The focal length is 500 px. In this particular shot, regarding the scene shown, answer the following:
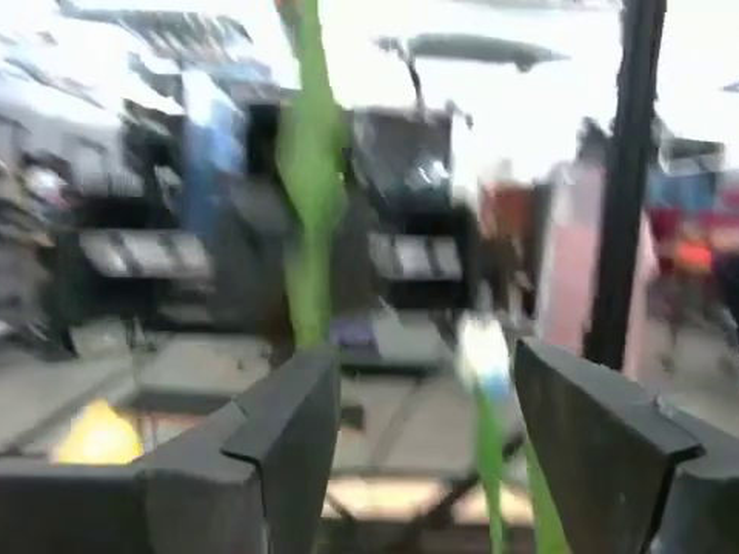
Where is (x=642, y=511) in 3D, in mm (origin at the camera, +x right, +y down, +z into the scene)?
(35, 30, 62)

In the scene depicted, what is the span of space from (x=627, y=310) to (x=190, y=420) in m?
2.711

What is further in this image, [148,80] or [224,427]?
[148,80]

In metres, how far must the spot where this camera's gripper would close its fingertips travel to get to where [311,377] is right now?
0.034

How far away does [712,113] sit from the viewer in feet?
13.371

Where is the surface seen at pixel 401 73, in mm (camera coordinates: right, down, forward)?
(274, -1757, 4302)

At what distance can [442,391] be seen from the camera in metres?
3.594

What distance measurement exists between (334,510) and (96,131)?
16.660 feet

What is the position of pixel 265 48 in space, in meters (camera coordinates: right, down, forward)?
(-0.882, -1.943, 4.267)

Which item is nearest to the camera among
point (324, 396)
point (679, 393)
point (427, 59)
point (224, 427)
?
point (224, 427)

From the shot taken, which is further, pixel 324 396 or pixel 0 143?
pixel 0 143

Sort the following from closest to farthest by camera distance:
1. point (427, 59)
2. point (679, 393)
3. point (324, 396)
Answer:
point (324, 396) → point (679, 393) → point (427, 59)

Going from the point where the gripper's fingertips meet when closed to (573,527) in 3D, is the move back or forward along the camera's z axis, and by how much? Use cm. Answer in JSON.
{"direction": "back", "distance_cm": 2.9}

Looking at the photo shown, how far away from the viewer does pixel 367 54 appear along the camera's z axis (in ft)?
13.857

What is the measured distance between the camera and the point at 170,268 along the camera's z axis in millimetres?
223

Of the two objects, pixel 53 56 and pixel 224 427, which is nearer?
pixel 224 427

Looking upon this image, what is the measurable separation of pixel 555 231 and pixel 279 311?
4.525m

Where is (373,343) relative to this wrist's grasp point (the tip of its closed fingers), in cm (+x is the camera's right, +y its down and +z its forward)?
(-0.3, 15.0, 115.6)

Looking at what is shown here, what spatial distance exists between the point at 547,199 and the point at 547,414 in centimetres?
470.6

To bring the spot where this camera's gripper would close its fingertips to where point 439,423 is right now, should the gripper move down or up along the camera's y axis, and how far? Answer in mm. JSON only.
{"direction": "down", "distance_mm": 883}

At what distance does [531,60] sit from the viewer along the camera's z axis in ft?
13.706

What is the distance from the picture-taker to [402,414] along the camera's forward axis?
10.319ft

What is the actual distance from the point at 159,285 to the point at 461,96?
14.874 feet

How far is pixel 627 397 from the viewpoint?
0.241 ft

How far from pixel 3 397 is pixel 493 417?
349.8 cm

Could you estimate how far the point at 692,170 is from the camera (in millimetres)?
4410

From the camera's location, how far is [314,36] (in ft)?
0.532
